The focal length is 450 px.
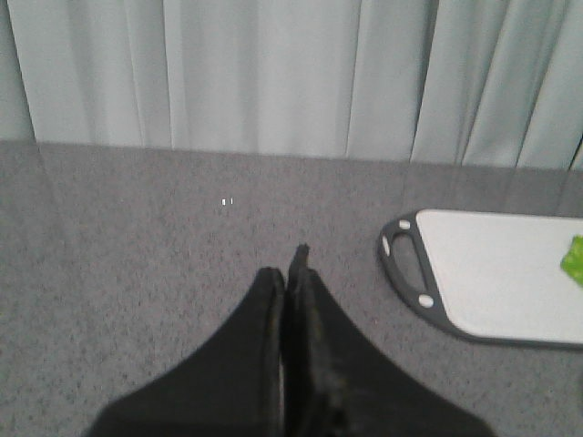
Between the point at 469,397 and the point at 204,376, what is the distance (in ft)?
1.27

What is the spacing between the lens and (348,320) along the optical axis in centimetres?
9.3

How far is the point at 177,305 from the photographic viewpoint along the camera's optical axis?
0.47 metres

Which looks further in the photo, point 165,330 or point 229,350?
point 165,330

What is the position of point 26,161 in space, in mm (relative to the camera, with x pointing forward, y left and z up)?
(755, 445, 61)

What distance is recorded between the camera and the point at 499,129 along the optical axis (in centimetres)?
76.8

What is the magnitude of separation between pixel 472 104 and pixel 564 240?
267mm

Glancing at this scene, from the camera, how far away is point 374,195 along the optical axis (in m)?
0.68

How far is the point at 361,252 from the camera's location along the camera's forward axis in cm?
55.9

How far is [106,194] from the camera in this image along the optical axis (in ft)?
2.18

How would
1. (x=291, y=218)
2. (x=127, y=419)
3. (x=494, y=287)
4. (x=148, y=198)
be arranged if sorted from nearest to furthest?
(x=127, y=419) < (x=494, y=287) < (x=291, y=218) < (x=148, y=198)

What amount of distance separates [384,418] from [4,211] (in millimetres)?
694

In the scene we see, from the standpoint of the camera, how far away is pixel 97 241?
565 millimetres

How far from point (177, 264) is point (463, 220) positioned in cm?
38.4

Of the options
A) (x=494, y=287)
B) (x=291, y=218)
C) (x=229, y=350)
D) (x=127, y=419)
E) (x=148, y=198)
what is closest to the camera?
(x=127, y=419)

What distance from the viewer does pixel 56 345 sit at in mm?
425

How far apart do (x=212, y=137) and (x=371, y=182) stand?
29.3cm

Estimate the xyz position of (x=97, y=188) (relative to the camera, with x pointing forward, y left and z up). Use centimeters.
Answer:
(68.0, 29.6, 1.4)

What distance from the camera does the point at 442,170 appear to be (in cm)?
76.6

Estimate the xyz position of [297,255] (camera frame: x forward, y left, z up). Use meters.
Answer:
(0.143, -0.002, -0.018)

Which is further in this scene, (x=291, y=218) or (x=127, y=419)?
(x=291, y=218)

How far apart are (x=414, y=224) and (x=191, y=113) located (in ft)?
1.38

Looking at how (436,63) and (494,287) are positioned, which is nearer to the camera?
(494,287)
